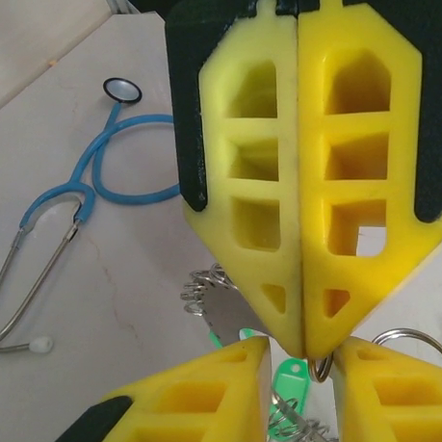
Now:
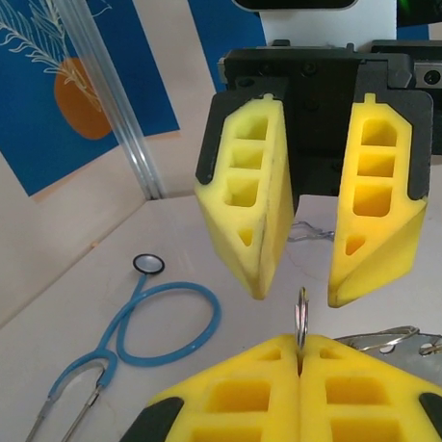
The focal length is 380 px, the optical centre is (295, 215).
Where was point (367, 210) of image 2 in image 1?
moved
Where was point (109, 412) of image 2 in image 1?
[91, 248]
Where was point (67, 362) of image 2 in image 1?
[37, 193]
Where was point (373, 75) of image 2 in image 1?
moved
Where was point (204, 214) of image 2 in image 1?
moved
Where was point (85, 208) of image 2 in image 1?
[33, 12]
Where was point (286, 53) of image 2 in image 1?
moved
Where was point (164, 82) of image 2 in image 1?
out of view
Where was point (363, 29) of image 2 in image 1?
out of view
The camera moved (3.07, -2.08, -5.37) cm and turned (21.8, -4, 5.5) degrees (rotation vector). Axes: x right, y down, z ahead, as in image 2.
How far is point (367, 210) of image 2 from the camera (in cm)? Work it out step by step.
In image 1: it moved, so can't triangulate
Depth by eye ≈ 11.5 cm
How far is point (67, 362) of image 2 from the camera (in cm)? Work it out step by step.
In image 1: (37, 193)
Lens distortion: small
With the camera's turn undone = (37, 193) rotated by (-21.8, 4, -5.5) degrees = (66, 364)
Parallax in y = 364 - 362 = 2 px, too small to triangulate
Depth by eye ≈ 43.6 cm
